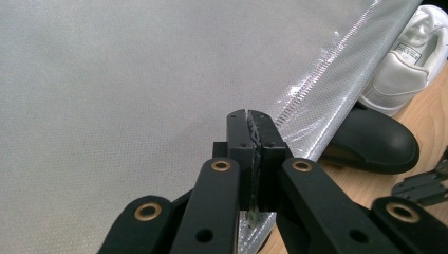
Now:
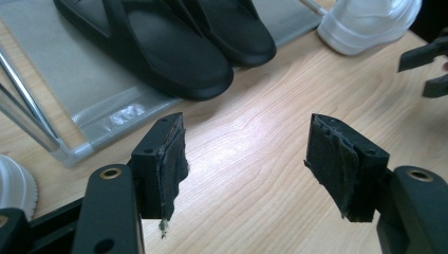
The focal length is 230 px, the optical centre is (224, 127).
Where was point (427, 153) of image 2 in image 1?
out of view
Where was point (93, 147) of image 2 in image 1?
out of view
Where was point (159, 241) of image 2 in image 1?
out of view
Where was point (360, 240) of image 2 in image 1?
out of view
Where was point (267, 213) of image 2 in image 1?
out of view
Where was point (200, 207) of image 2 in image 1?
out of view
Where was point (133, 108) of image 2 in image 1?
out of view
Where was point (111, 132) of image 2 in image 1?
out of view
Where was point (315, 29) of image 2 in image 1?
hidden
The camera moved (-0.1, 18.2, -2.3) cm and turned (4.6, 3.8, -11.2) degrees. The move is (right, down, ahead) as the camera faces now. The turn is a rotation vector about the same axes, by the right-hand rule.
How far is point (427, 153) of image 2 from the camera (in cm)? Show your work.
Match in image 1: out of view, so can't triangulate
Depth by eye ~ 31.3 cm
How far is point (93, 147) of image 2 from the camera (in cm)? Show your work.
Match in image 1: out of view, so can't triangulate
Depth by eye ~ 21.1 cm
